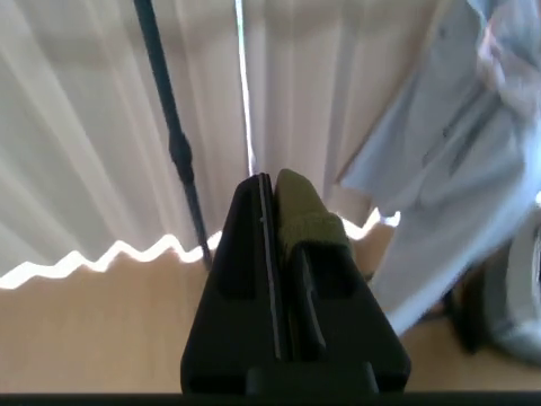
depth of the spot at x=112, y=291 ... 130 cm
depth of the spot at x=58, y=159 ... 88 cm
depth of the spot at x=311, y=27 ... 70 cm
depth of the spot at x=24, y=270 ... 131 cm
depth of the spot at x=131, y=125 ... 82 cm
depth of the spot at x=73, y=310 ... 126 cm
